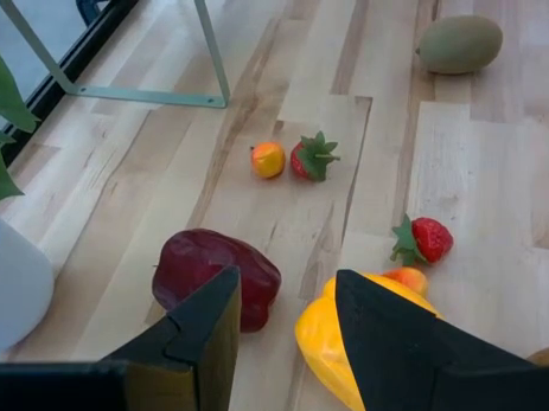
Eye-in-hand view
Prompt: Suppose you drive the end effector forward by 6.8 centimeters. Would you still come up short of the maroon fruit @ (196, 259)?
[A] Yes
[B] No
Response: [A]

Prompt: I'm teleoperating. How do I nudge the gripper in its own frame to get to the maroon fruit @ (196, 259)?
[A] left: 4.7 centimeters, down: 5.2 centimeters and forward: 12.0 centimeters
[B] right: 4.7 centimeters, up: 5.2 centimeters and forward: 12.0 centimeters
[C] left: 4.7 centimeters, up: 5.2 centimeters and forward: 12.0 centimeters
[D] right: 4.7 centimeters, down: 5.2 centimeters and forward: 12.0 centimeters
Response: [A]

